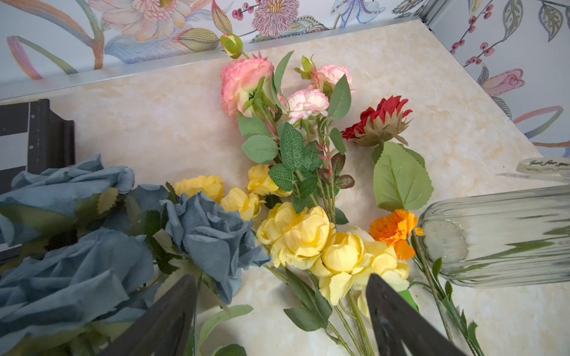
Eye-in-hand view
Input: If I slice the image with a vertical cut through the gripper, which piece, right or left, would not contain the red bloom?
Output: left
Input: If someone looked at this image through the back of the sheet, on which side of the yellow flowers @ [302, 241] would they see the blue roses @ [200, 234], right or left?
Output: right
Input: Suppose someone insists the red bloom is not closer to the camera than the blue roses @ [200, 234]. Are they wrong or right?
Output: right
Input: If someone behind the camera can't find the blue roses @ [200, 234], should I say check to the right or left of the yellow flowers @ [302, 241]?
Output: left
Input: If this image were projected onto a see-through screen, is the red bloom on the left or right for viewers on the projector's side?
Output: right
